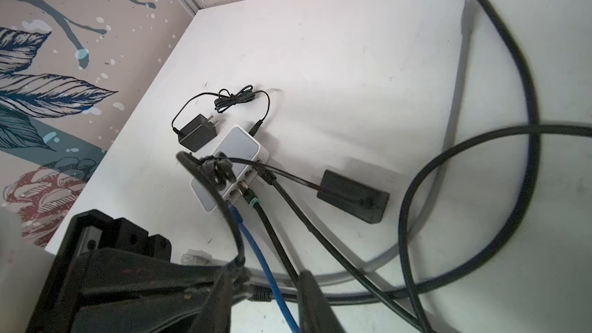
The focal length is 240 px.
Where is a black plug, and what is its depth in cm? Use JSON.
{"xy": [195, 135], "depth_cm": 36.1}
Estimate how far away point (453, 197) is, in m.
0.186
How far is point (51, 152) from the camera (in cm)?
55.0
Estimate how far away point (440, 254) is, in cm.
17.5
